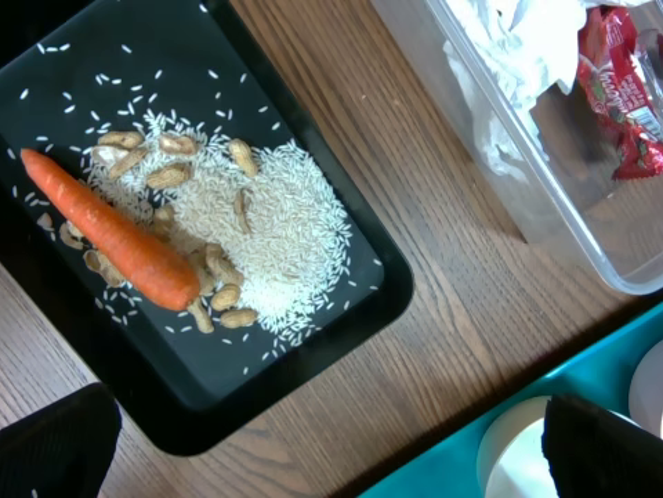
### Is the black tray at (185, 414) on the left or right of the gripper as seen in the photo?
Left

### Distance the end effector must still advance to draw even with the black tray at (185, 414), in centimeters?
15.3 cm

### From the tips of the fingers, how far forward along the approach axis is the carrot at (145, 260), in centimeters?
16.2 cm

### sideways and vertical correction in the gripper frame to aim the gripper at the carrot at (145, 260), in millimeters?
110 mm left / 49 mm down

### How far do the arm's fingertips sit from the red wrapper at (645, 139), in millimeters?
245 mm

